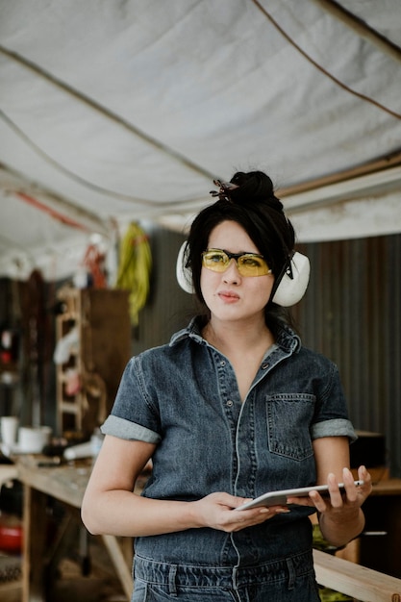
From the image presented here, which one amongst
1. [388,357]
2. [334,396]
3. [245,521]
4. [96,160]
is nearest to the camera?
[245,521]

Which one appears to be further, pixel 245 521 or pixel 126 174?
pixel 126 174

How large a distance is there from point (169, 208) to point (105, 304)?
33.0 inches

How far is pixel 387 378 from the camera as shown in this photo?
11.9 feet

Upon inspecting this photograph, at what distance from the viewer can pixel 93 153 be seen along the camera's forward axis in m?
4.54

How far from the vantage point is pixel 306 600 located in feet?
5.81

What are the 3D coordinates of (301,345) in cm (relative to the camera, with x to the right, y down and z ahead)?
(24, 11, 189)

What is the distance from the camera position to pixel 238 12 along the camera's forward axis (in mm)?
2635

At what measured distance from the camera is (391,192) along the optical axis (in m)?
3.43

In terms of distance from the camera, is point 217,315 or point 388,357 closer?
point 217,315

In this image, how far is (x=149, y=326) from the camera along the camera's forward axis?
6180 millimetres

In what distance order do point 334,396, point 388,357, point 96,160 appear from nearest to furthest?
point 334,396, point 388,357, point 96,160

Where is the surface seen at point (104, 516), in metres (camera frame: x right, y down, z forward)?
(-0.21, 0.46, 1.71)

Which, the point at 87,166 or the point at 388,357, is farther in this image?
the point at 87,166

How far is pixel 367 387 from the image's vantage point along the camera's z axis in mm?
3758

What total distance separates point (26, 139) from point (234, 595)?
367cm

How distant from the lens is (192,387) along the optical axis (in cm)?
176

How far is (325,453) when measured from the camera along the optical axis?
1.86 meters

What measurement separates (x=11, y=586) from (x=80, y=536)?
36.5 inches

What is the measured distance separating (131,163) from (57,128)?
44 cm

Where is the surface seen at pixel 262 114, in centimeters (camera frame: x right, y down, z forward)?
(25, -76, 324)

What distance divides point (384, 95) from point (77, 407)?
3.35 meters

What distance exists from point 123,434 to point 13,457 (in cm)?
321
